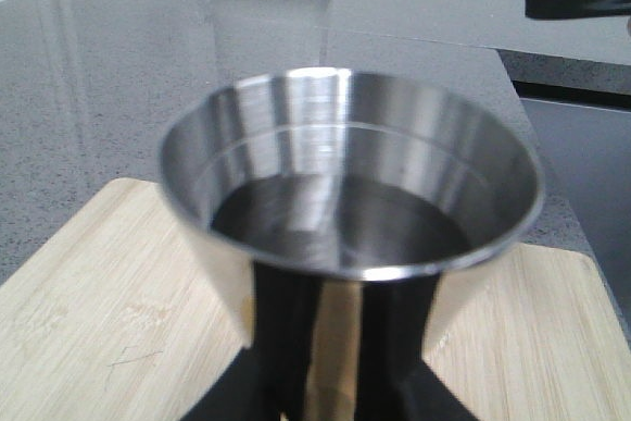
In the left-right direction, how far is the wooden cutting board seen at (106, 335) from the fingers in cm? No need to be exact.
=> 9 cm to the left.
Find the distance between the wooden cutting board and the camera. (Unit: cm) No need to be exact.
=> 22 cm.
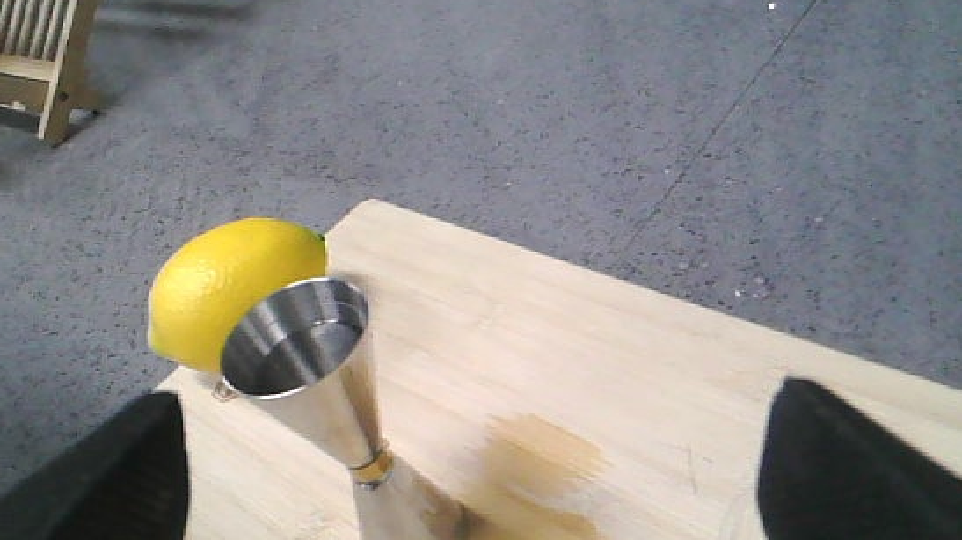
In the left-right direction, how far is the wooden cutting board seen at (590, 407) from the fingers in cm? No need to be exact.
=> 5 cm to the right.
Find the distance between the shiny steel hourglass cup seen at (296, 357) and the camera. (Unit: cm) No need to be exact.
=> 27 cm.
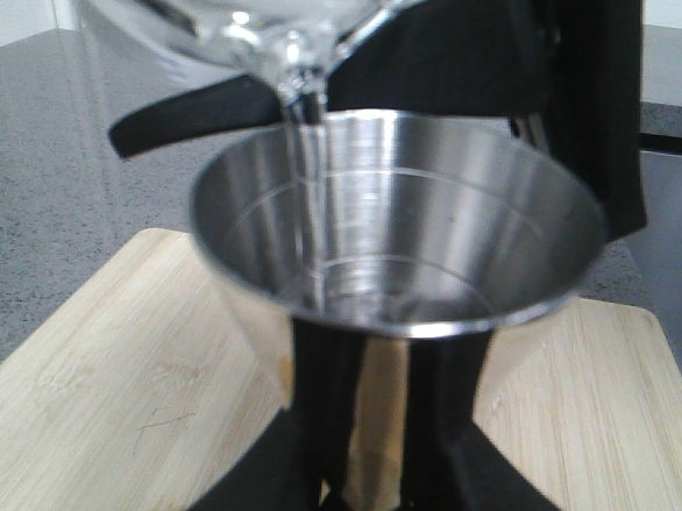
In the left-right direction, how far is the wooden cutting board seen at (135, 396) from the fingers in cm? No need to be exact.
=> 9 cm to the left.
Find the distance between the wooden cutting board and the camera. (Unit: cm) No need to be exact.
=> 22 cm.
